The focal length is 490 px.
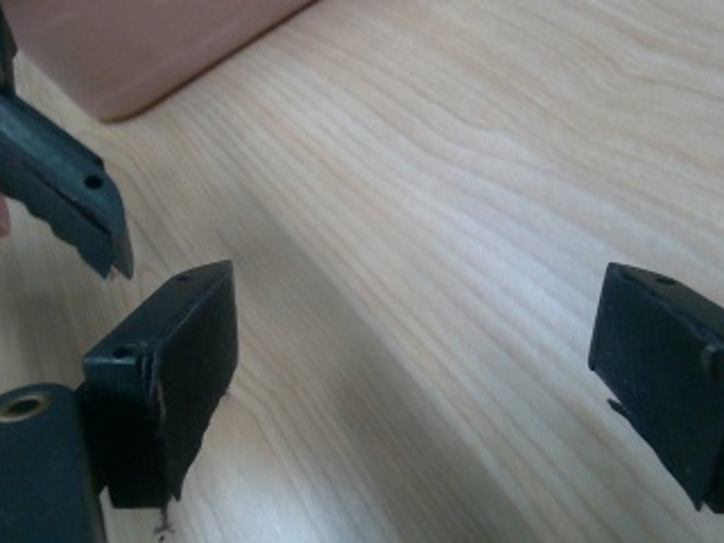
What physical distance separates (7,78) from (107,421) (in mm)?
95

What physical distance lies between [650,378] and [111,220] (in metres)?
0.10

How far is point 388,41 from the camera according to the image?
222mm

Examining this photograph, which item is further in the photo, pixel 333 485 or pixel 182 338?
pixel 333 485

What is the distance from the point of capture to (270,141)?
8.15 inches

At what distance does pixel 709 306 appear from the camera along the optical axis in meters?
0.07

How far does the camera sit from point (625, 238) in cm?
13.7

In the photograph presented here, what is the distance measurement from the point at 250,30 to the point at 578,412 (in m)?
0.23

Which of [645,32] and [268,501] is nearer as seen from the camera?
[268,501]

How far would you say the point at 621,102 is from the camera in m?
0.16

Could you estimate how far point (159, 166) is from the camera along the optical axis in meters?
0.22

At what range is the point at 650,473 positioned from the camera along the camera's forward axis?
106mm

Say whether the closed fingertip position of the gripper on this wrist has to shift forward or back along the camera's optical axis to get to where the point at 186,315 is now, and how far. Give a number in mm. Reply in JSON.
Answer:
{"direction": "back", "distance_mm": 46}

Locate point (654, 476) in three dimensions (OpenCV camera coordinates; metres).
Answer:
(0.063, 0.044, 0.105)

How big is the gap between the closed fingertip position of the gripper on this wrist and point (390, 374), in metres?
0.03

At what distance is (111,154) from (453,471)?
0.21m

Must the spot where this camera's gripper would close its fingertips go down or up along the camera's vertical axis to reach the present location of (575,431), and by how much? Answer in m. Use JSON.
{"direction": "down", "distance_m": 0.031}

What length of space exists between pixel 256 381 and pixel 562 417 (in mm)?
85

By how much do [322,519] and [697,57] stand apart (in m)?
0.19

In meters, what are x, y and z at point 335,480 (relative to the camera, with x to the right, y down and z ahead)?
(-0.007, 0.053, 0.124)

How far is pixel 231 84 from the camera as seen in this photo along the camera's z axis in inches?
9.41

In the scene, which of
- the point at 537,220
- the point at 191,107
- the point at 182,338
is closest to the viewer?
the point at 182,338

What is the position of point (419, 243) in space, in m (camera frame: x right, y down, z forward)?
(0.018, -0.009, 0.157)

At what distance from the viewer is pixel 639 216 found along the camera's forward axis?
14.0 cm

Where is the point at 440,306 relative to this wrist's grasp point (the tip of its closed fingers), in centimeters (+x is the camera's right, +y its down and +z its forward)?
(1.3, 0.4, 3.0)

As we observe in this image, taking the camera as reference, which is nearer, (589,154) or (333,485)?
(333,485)

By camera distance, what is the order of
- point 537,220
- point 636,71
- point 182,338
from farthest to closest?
point 636,71 > point 537,220 > point 182,338
